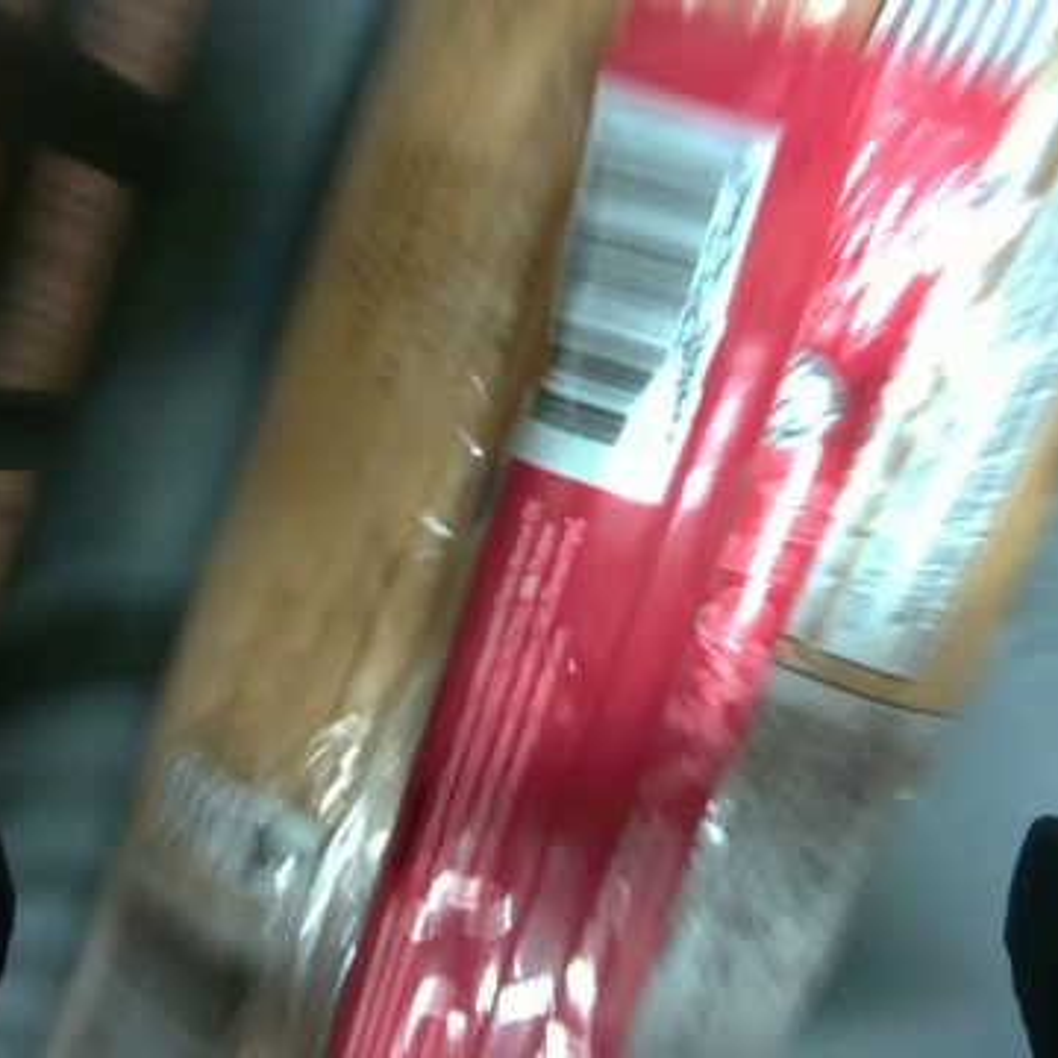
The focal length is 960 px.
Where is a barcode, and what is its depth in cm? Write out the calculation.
Location: (680, 160)
Opposite edges: (581, 479), (691, 106)
Apparent span = √((691 − 581)² + (479 − 106)²) = 389 px
Physical span ≈ 3.4 cm
Distance = focal length × physical span ÷ apparent span = 960 × 3.4 ÷ 389 = 8.4 cm
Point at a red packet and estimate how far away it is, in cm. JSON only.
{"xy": [724, 113], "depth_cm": 8.3}
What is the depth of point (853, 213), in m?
0.084
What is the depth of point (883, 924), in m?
0.136
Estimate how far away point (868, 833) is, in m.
0.105
